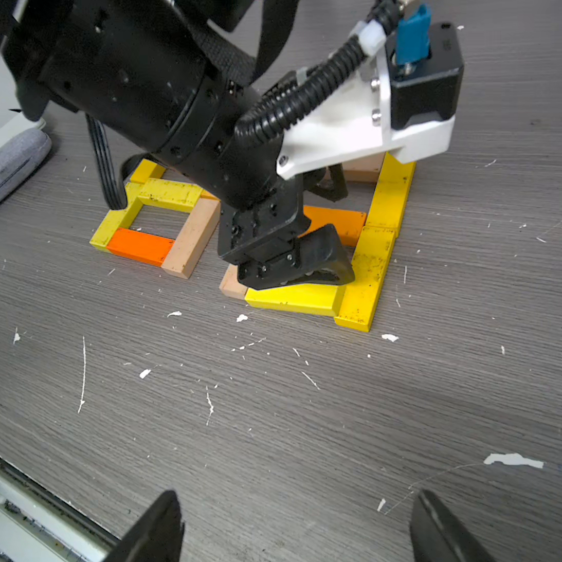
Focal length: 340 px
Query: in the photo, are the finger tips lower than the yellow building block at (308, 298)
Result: Yes
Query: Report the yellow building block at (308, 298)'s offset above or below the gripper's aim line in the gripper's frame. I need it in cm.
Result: Down: 3 cm
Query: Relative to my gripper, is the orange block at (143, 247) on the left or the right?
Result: Left
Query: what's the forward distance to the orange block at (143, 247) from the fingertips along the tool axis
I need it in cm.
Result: 30 cm
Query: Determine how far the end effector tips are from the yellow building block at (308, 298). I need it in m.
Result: 0.20 m
